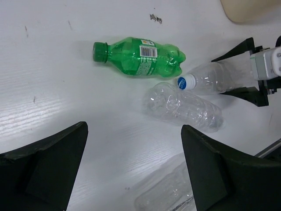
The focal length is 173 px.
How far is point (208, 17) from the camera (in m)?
0.428
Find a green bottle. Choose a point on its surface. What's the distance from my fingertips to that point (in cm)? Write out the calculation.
Where the fingertips would meet: pixel (133, 126), depth ≈ 14.9 cm
Green bottle: pixel (138, 57), depth ≈ 26.8 cm
Forward = object depth - fingertip depth = 26.8 - 14.9 = 11.9 cm
Right of the fingertips ≈ 0.3 cm
Down from the fingertips ≈ -9.3 cm
Distance = sqrt(forward^2 + right^2 + down^2) = sqrt(11.9^2 + 0.3^2 + (-9.3)^2) = 15.1 cm
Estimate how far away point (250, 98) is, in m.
0.337
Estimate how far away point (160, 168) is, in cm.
33.8
